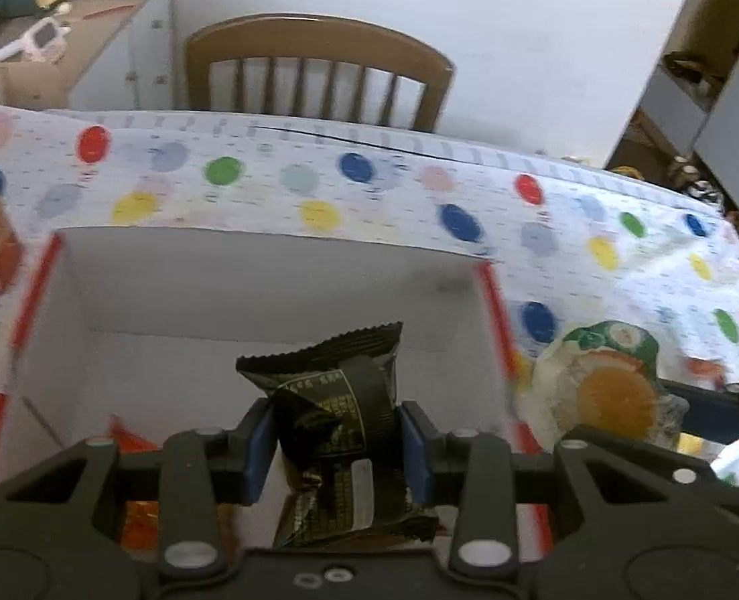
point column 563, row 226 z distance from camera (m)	0.53
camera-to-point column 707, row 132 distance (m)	2.08
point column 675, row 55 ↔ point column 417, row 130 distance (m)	2.55
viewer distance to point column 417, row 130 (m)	0.84
